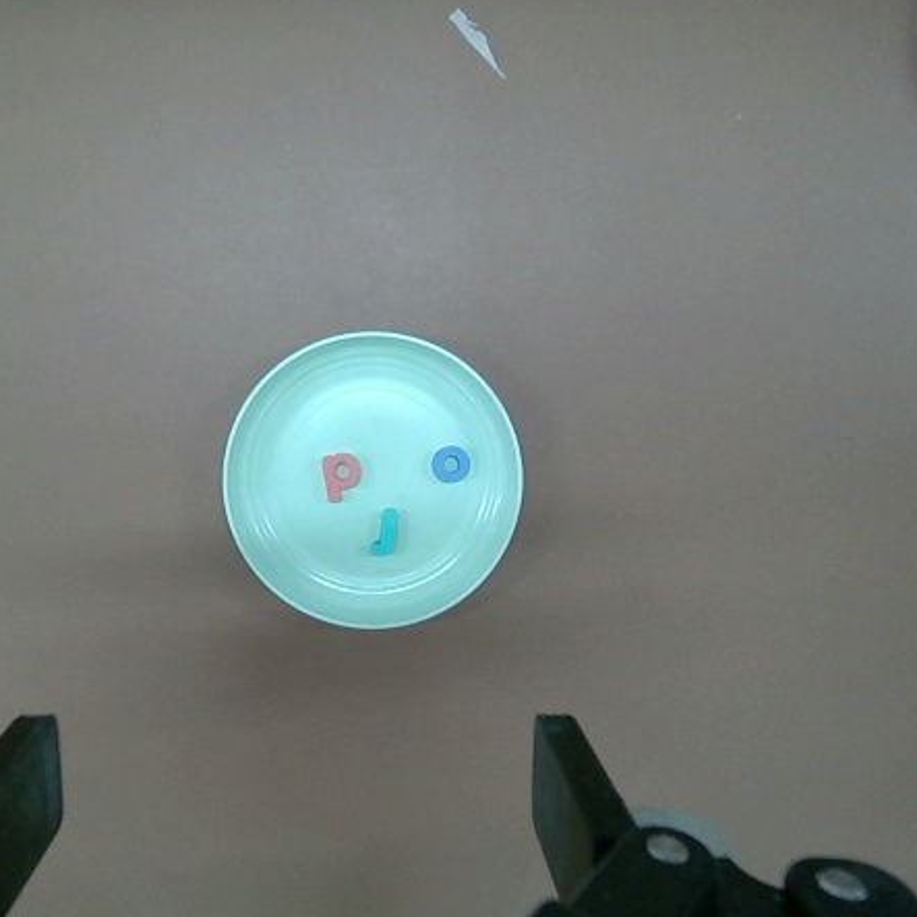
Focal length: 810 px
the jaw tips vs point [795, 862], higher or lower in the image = higher
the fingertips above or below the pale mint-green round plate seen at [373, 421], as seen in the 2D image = below
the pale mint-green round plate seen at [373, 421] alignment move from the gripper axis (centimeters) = right: 2.6; up: 3.4
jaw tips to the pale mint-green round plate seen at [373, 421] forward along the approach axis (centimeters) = 38.4
